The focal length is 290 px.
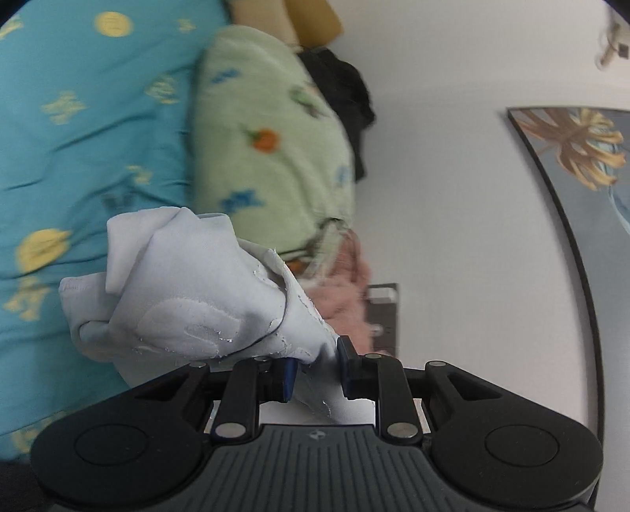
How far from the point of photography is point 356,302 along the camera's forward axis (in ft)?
1.786

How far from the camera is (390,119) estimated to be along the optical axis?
107.2cm

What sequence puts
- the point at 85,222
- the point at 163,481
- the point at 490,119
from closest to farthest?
the point at 163,481
the point at 85,222
the point at 490,119

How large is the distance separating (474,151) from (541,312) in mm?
581

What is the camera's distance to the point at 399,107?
1088mm

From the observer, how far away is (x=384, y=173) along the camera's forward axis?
95.4 cm

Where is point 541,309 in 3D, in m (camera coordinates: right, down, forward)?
(0.547, 0.088, 0.556)

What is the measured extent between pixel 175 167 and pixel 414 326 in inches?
24.87

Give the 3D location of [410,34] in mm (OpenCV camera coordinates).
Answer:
(385, -990, 861)

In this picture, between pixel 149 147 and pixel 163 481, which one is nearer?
pixel 163 481

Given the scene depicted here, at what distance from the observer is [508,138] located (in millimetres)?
790

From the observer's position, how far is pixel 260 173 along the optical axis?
41.6 cm

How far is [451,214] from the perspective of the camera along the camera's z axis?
77.8 cm

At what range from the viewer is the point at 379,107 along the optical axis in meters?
1.140

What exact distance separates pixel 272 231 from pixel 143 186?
0.217m

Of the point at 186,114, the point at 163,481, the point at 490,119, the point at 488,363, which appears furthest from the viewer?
the point at 490,119

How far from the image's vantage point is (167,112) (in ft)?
1.362

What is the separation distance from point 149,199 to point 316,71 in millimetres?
608

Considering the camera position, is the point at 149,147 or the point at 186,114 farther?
the point at 186,114

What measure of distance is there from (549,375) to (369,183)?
2.645 ft

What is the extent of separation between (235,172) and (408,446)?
1.380 ft

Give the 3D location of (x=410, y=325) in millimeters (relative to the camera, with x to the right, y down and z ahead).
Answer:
(231, 128, 696)
